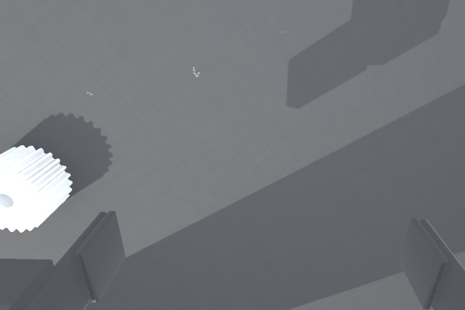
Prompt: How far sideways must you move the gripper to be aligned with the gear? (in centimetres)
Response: left by 10.4 cm

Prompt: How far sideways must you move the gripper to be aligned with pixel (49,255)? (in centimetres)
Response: left by 12.5 cm

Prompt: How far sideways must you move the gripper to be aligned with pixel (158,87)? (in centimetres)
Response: left by 4.7 cm

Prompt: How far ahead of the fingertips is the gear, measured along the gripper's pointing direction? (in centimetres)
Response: 3.1 cm

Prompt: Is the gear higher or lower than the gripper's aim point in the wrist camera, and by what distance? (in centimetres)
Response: up by 0.5 cm

